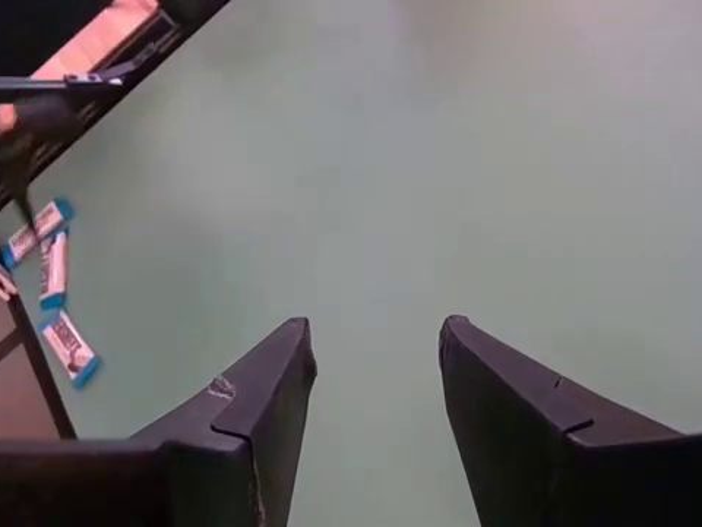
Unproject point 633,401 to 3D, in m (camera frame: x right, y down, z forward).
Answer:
(0.189, 0.093, 0.321)

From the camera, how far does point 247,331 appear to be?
1.385 feet

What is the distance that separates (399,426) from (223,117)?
375mm

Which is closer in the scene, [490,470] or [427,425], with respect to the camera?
[490,470]

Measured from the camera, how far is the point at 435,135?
435 mm

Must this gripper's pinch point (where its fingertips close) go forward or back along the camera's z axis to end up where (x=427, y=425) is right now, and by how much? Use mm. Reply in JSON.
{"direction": "forward", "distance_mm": 243}

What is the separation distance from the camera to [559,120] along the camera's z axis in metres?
0.405

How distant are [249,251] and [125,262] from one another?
0.147 m

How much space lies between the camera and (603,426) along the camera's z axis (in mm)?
61

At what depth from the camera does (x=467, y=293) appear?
14.86 inches

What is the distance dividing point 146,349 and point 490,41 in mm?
439

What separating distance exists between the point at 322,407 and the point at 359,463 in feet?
0.166

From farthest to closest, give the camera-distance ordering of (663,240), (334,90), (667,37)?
(334,90) → (667,37) → (663,240)

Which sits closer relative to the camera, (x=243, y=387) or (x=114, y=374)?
(x=243, y=387)

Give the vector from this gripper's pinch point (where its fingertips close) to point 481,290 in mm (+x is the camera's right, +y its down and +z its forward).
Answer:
(94, 3, 266)

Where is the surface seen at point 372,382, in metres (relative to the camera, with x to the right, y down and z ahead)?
(0.016, 0.093, 0.375)

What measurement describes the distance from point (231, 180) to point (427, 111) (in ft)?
0.679

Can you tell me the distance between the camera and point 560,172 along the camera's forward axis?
1.276 ft

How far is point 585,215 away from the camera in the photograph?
0.371 metres

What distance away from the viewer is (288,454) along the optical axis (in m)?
0.079

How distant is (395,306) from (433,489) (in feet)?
0.452

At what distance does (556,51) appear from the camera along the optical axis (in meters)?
0.428

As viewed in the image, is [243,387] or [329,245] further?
[329,245]

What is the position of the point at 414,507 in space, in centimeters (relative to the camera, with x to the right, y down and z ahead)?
(4.5, 17.2, 33.7)

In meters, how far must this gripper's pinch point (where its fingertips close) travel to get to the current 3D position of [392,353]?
0.275

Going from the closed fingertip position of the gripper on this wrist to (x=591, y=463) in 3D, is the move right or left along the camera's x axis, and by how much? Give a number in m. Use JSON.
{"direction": "right", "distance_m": 0.020}

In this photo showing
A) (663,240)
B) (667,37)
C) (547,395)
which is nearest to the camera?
(547,395)
